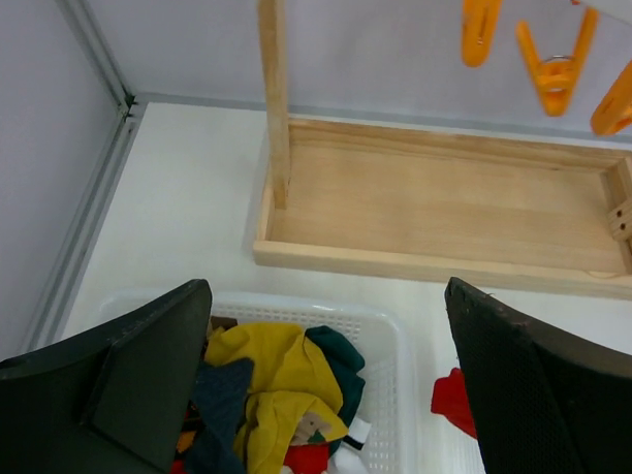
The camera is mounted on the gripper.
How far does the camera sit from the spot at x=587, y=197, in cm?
Around 63.8 centimetres
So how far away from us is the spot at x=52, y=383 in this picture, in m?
Around 0.067 metres
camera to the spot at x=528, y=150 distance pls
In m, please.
Around 0.631 metres
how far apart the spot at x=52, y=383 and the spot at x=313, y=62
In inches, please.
Around 26.3 inches
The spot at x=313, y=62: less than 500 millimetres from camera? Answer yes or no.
No
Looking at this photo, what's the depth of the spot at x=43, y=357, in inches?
Around 3.1 inches
